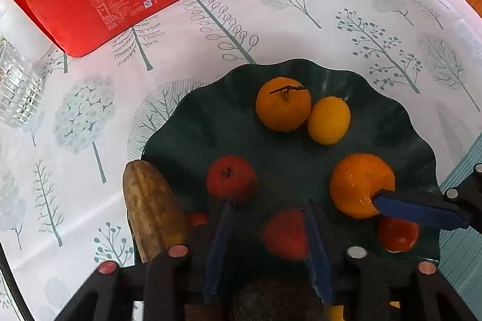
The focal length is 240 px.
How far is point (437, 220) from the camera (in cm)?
10.1
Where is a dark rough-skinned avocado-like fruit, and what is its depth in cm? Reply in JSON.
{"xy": [275, 316], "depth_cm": 10.2}
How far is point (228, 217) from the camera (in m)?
0.106
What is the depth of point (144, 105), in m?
0.197
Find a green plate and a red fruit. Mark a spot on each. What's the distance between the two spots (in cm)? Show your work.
Green plate: pixel (216, 121), depth ~ 17.9 cm
Red fruit: pixel (231, 180), depth ~ 15.1 cm
Difference in the image plane ~ 4.3 cm
Depth difference = 17.9 - 15.1 = 2.8 cm
Total distance = sqrt(difference in the image plane**2 + depth difference**2) = sqrt(4.3**2 + 2.8**2) = 5.1 cm
